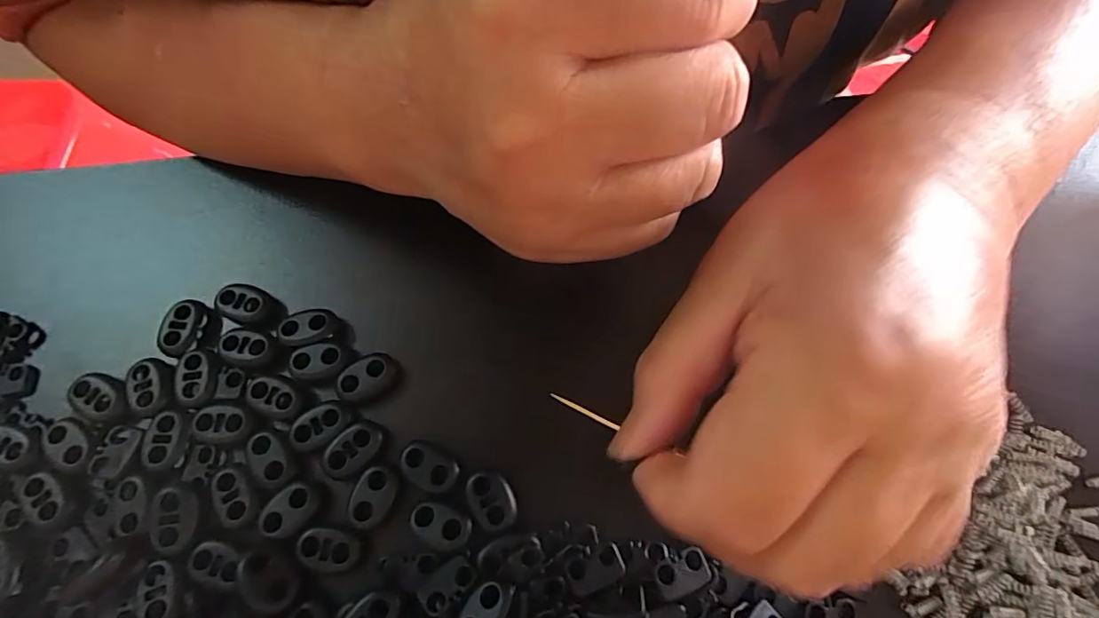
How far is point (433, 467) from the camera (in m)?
0.167
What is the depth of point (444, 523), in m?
0.160
